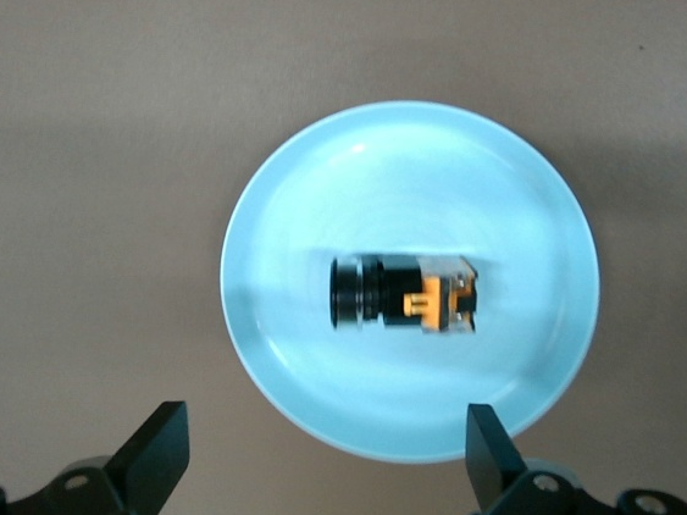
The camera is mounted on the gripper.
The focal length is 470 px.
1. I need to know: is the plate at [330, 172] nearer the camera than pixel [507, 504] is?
nope
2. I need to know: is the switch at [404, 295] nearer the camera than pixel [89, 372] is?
yep
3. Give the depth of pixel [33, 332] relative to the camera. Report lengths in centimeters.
It's about 29.7 centimeters away.
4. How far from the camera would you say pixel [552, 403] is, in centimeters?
Its depth is about 23.4 centimeters.
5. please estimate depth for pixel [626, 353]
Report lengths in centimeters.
About 24.1 centimeters.
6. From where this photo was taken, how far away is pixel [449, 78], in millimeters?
Its depth is about 222 millimeters.
